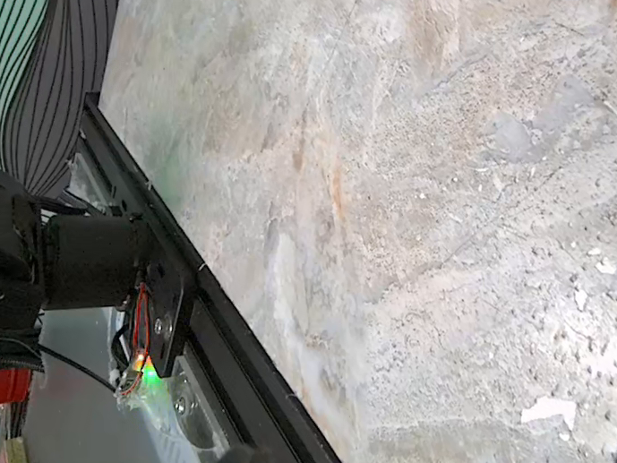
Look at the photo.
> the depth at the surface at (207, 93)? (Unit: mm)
411 mm
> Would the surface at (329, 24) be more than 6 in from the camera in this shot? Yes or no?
yes
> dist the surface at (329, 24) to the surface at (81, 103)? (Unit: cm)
51.6 cm
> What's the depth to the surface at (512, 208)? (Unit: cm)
19.3 cm
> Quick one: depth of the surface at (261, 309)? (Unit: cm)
34.1 cm
